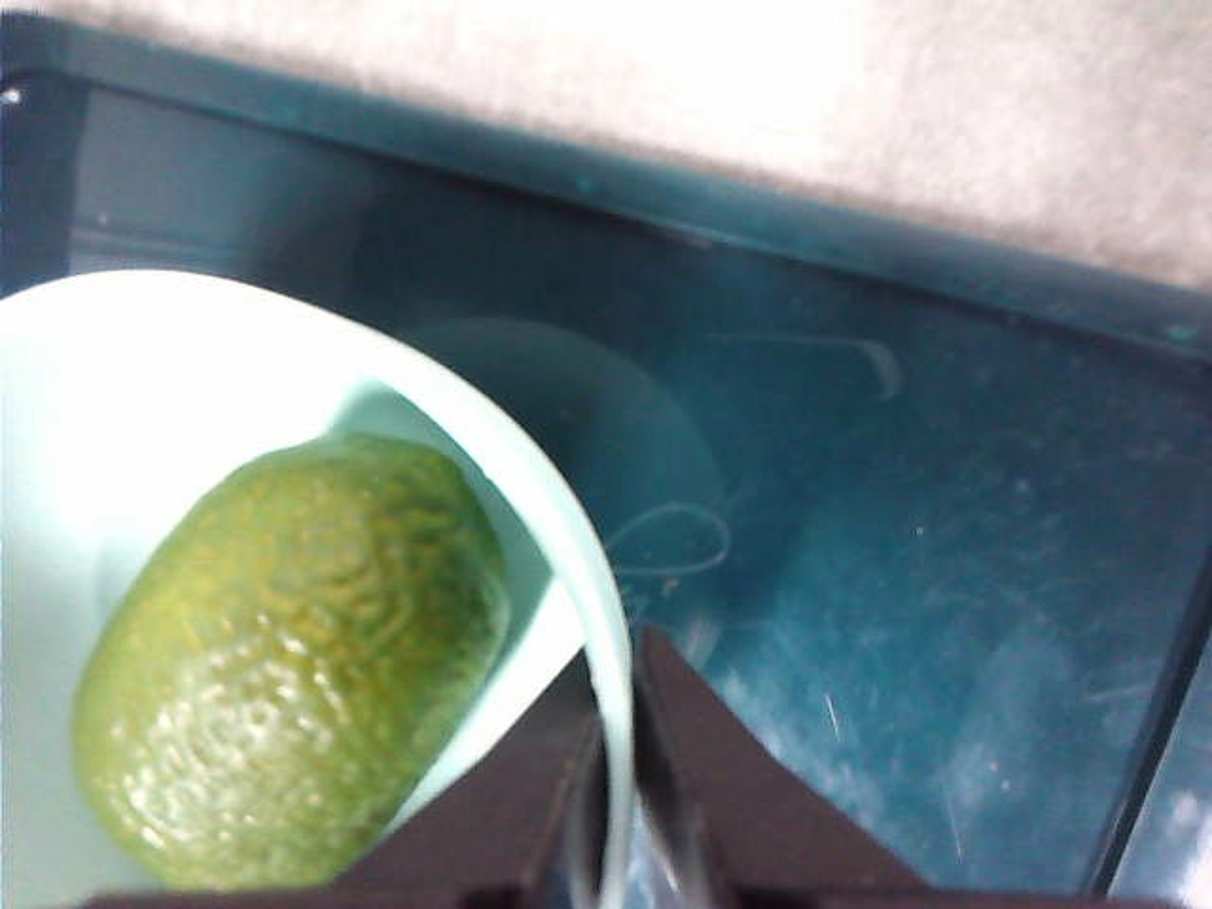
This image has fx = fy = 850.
Work out whether the dark tray or the dull green avocado is the more distant one. Reply in plain English.

the dark tray

Planning a pinch grasp on the dull green avocado: how wide is it? A rough figure will do. Reply in plain English.

Approximately 5 cm.

